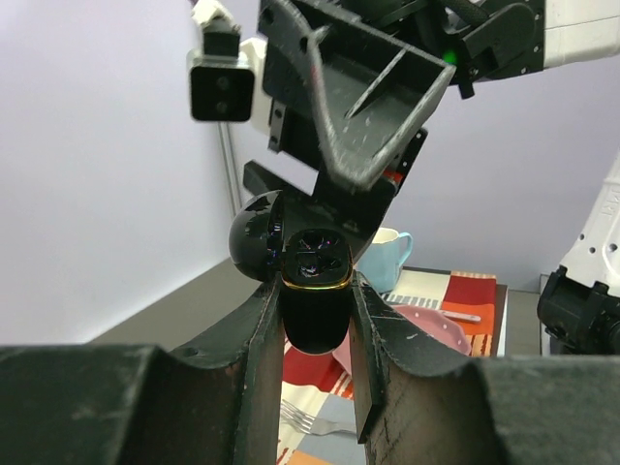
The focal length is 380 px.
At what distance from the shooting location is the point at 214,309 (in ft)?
2.446

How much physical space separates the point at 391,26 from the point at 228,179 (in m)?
0.804

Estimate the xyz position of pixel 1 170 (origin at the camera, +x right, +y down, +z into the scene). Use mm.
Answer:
(-481, -97, 574)

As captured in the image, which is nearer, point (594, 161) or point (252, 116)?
point (252, 116)

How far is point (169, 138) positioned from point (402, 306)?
0.612 m

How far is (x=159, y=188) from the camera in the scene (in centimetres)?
82.5

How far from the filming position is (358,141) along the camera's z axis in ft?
0.459

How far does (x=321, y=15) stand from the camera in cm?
17.7

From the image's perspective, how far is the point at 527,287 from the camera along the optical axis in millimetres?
748

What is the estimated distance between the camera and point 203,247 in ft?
3.125

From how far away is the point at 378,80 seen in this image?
158 mm

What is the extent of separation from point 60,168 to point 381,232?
1.929 feet

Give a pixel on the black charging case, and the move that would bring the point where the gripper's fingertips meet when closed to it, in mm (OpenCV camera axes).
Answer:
(315,315), offset (-1, 6, -34)

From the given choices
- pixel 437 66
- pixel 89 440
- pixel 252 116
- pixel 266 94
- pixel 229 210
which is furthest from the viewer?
pixel 229 210

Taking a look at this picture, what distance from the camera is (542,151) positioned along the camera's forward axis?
66.5cm

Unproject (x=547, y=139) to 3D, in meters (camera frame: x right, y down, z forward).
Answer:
(0.408, -0.163, 0.656)

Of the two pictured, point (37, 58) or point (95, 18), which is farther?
point (95, 18)

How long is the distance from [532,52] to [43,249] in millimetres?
731
